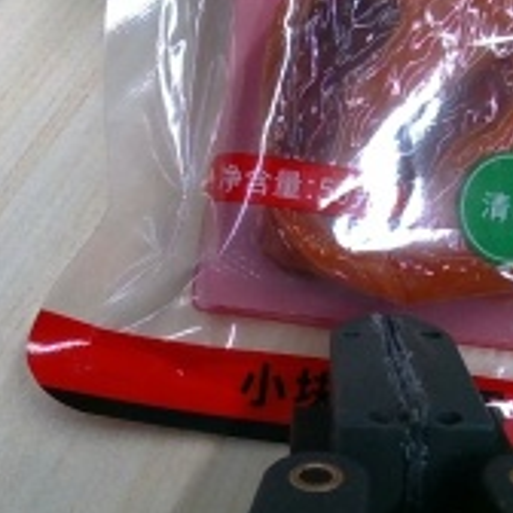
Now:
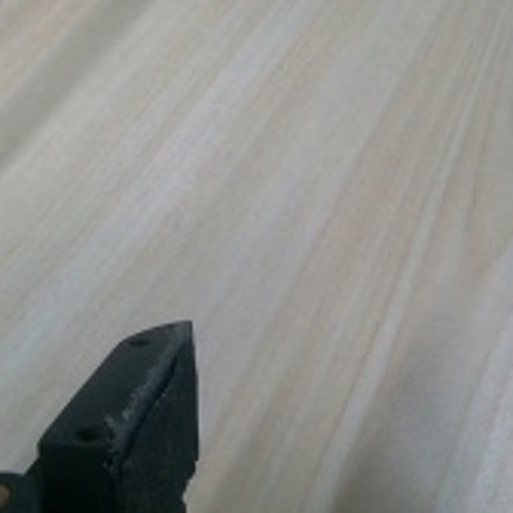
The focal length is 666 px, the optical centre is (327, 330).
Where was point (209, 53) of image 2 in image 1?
[74, 69]
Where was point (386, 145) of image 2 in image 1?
hidden
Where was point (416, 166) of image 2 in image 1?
hidden
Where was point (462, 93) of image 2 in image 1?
hidden
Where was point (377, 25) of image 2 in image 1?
hidden
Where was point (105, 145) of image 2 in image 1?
out of view
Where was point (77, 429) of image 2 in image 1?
on the gripper
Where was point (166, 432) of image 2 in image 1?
on the gripper
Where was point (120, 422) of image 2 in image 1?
on the gripper
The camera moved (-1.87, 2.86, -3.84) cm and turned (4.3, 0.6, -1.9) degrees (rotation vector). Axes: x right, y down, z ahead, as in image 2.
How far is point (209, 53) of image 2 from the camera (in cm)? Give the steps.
Same point in image 1: (74, 69)
Lens distortion: small
With the camera's turn undone = (74, 69) rotated by (-4.3, -0.6, 1.9) degrees = (81, 116)
Parallax in x = 81 - 209 = -128 px
Pixels from centre = 81 - 327 = -246 px
Depth = (focal length · move right - pixels from centre · move ahead) / parallax = (666 · (-1.87) - (-246) · (-3.84)) / (-128) = (-1245.42 - 944.64) / (-128) = -2190.06 / (-128) = 17.1 cm
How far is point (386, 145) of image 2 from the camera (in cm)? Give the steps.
Same point in image 1: hidden, so can't triangulate
Depth ≈ 16.8 cm
